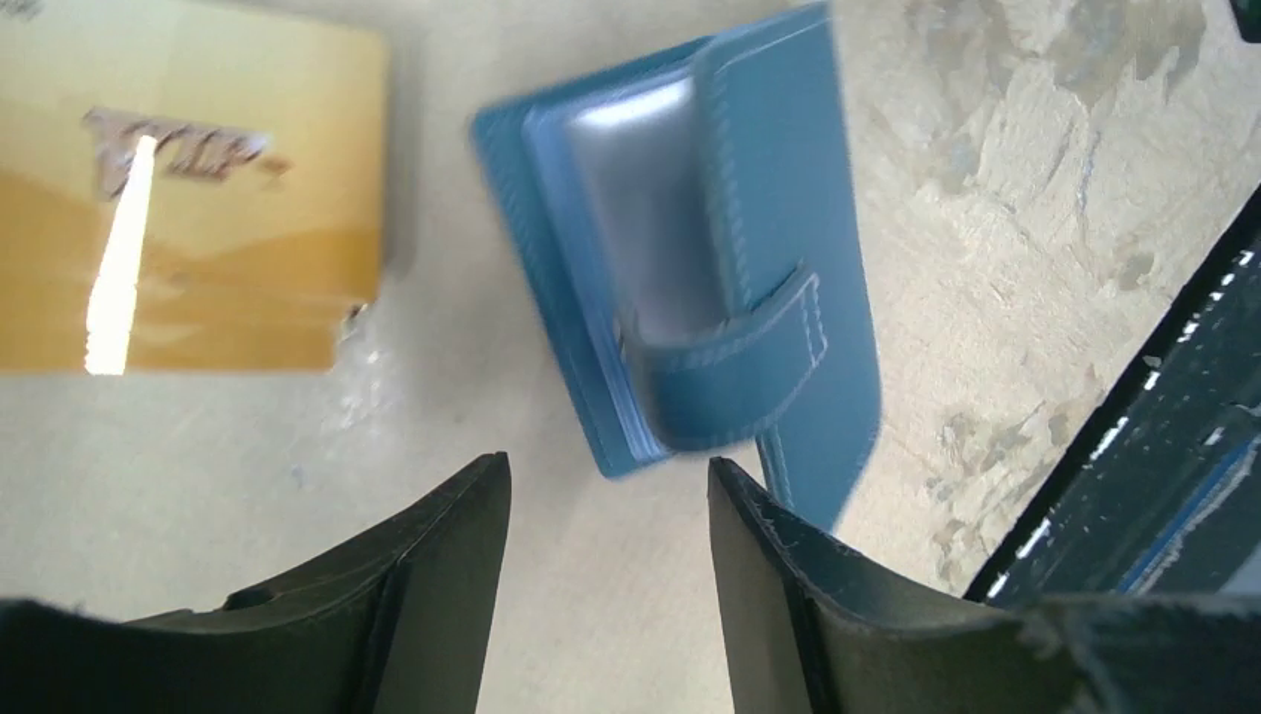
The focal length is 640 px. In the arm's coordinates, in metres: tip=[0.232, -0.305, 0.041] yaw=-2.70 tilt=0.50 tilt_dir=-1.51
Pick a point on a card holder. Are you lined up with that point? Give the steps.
Card holder: pixel (702, 353)
Where the gripper would land: (593, 427)
Gap right in the picture ≈ 0.009 m
Gap up in the picture ≈ 0.042 m
Picture right, in the arm's axes = (cos(yaw), sin(yaw)) = (cos(-2.70), sin(-2.70)) = (-0.904, -0.427)
Picture up, in the arm's axes = (-sin(yaw), cos(yaw)) = (0.427, -0.904)
Move = gap right × picture right + gap up × picture up = 0.009 × (-0.904, -0.427) + 0.042 × (0.427, -0.904) = (0.010, -0.042) m
Goal = tip + move = (0.232, -0.305) + (0.010, -0.042) = (0.242, -0.347) m
Length of the move = √(0.010² + (-0.042)²) = 0.043 m
Lined up (within 0.02 m)? 0.043 ≥ 0.02, so no
